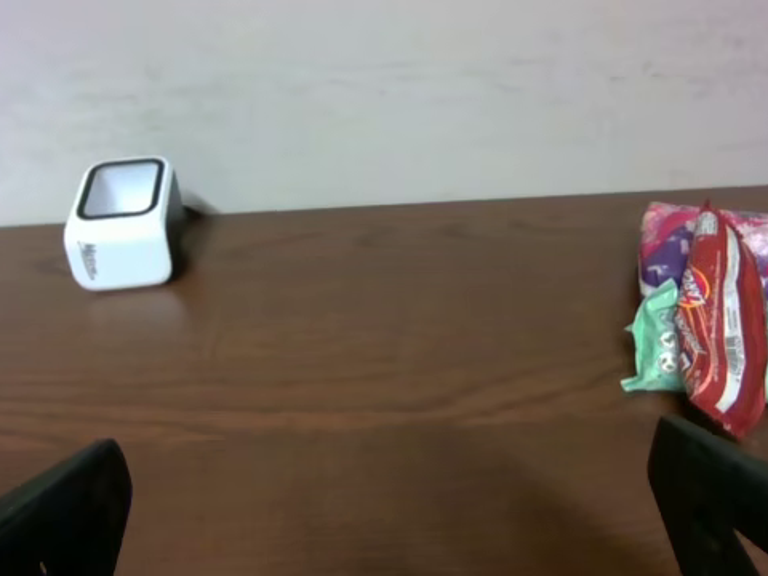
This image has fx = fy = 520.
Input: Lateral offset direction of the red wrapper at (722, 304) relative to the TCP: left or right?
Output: right
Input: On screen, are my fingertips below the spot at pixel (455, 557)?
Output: no
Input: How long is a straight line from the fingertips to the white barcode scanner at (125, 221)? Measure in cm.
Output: 42.2 cm
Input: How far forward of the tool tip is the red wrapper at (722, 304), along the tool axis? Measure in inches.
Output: 8.0 in
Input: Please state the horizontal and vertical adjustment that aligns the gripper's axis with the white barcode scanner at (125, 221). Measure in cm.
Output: 21.8 cm left; 6.4 cm down
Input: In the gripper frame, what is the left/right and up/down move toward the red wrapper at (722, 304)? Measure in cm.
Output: 20.5 cm right; 6.6 cm down
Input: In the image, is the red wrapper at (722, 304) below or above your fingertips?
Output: above
